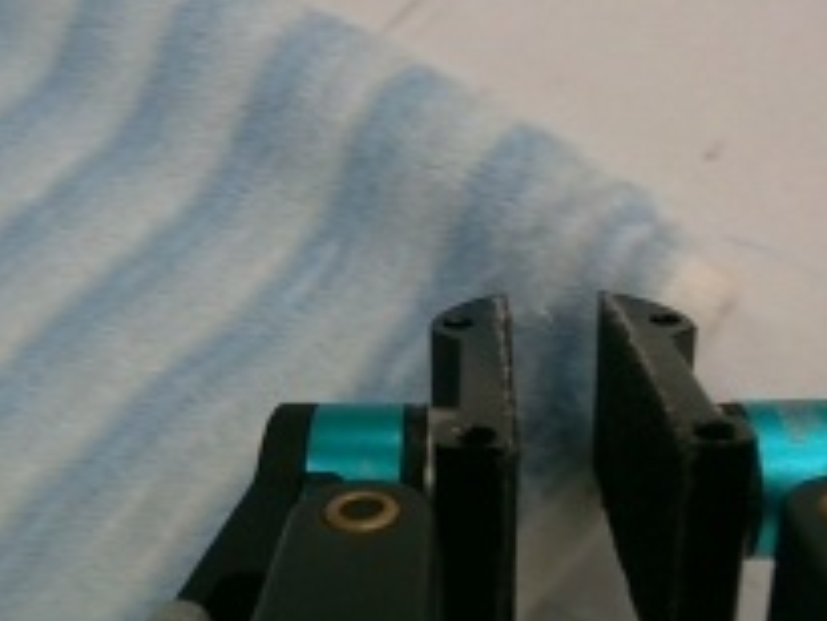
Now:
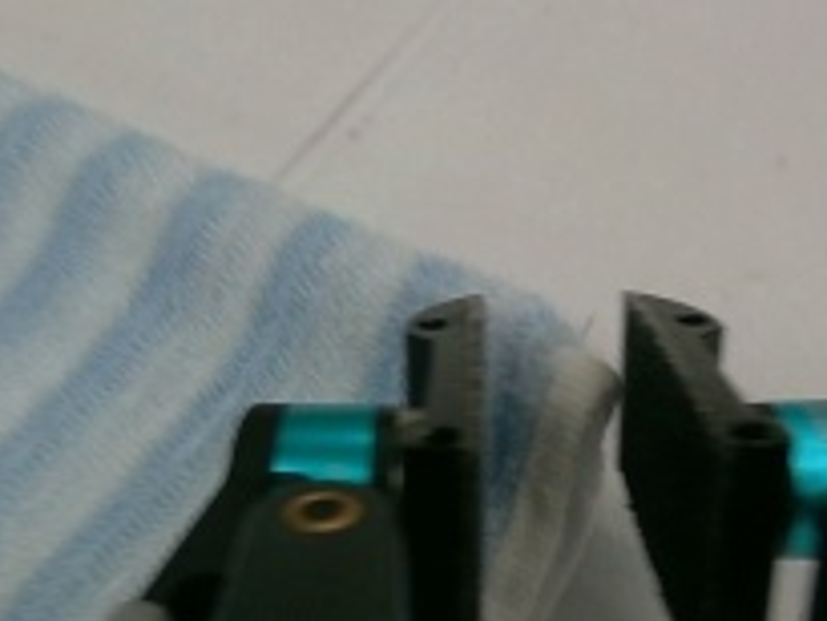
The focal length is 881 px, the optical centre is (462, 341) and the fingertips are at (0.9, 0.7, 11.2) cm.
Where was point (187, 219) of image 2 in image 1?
[292, 53]
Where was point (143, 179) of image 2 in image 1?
[252, 8]
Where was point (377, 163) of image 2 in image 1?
[502, 1]
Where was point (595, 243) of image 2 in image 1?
[703, 104]
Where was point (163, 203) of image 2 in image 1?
[269, 35]
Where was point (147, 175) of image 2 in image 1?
[257, 4]
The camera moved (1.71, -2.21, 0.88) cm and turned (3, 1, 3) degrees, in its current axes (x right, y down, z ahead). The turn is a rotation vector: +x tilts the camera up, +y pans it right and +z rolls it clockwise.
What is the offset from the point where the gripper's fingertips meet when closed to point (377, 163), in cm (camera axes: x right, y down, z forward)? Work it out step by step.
Match in image 1: (502, 1)
Lens distortion: small
With the camera's turn undone = (502, 1) rotated by (-3, -1, -3) degrees = (470, 52)
Disparity in y = 52 - 163 = -111 px
Pixels from centre = 52 - 341 = -289 px
Depth = (focal length × move down - pixels from centre × move ahead) / disparity = (881 × (-2.21) - (-289) × 0.88) / (-111) = (-1947.01 - (-254.32)) / (-111) = -1692.69 / (-111) = 15.2 cm
Right of the camera = (x - centre x) × depth / focal length = (377 - 462) × 15.2 / 881 = -1.5 cm
Down from the camera = (y - centre y) × depth / focal length = (163 - 341) × 15.2 / 881 = -3.1 cm
From the fingertips = (right, down, depth) - fingertips = (-1.5, -3.1, 15.2) - (0.9, 0.7, 11.2) = (-2.4, -3.8, 4.0) cm
Would closing now pinch that exact spot? no
